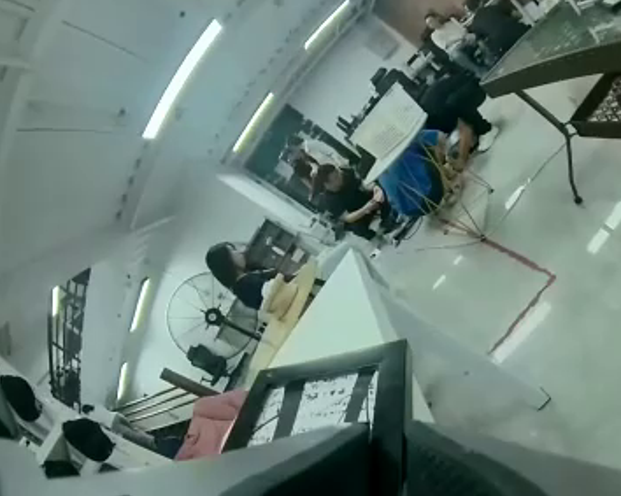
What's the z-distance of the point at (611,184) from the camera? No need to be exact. The point at (611,184) sits about 0.6m away.
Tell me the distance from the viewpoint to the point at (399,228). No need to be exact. Looks like 2.2m.
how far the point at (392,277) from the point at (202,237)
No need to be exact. Looks like 3.7m.
